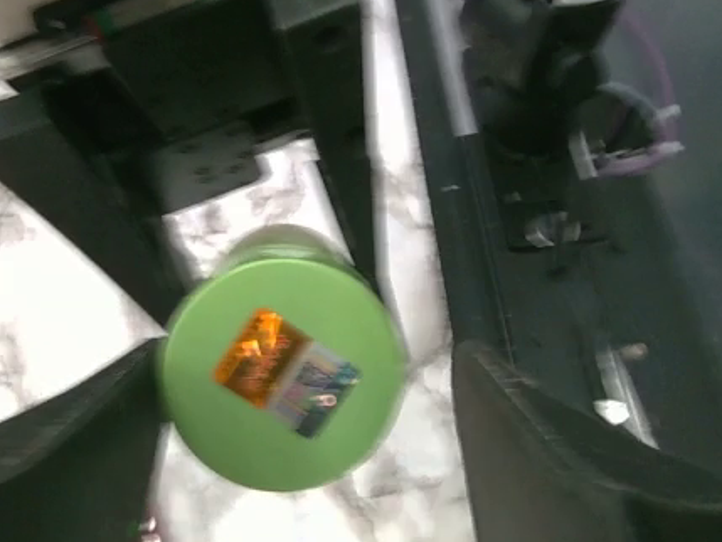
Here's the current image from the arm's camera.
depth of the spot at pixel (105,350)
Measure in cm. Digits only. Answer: 43.1
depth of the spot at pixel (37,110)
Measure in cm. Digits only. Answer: 14.3
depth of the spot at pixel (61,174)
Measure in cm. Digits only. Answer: 15.5
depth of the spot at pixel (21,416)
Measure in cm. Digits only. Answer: 9.8
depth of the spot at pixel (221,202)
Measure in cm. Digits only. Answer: 49.1
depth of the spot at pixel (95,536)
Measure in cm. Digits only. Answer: 9.9
